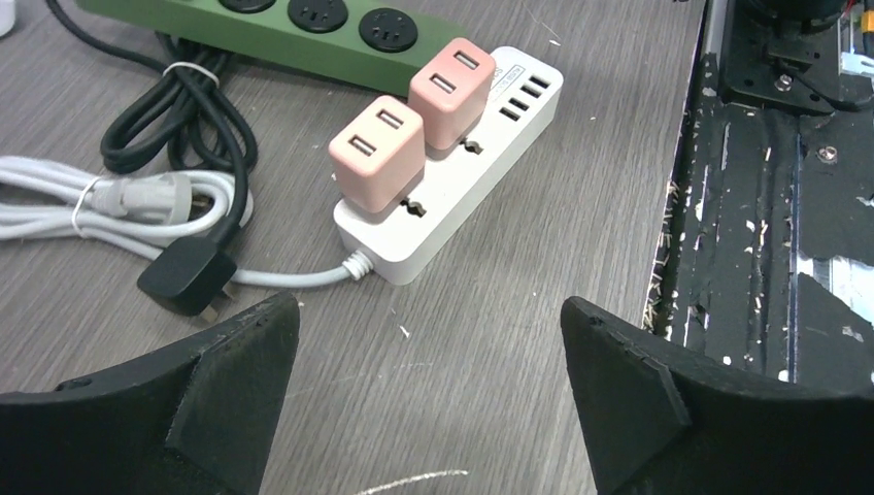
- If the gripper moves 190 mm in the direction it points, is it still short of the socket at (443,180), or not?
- no
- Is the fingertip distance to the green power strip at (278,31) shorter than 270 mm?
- yes
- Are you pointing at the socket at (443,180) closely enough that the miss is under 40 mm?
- yes
